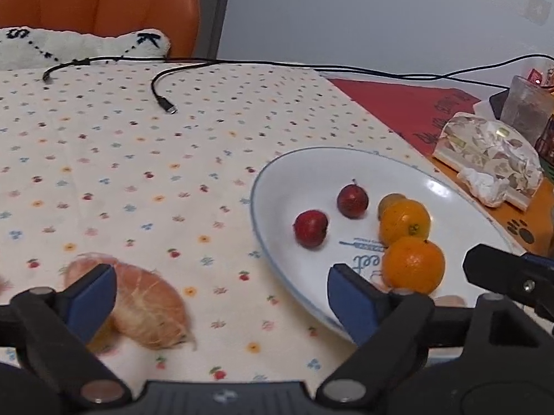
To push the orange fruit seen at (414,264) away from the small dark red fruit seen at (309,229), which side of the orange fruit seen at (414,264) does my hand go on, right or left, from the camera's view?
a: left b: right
a
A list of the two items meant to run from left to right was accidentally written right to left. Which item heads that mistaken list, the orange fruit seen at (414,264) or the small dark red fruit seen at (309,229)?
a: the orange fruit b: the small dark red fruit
a
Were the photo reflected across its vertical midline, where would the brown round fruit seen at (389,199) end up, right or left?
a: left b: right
a
